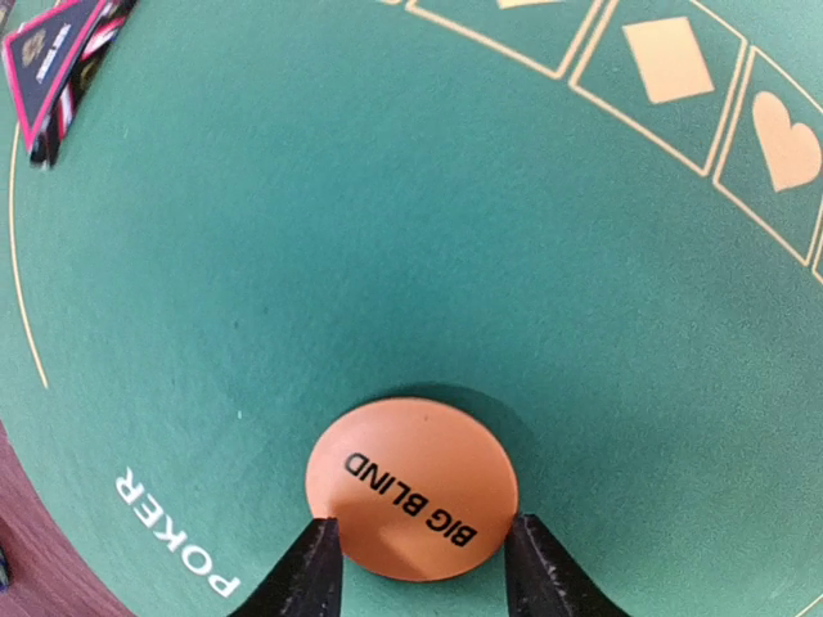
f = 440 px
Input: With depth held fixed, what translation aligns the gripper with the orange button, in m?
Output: left: 0.00 meters; up: 0.02 meters
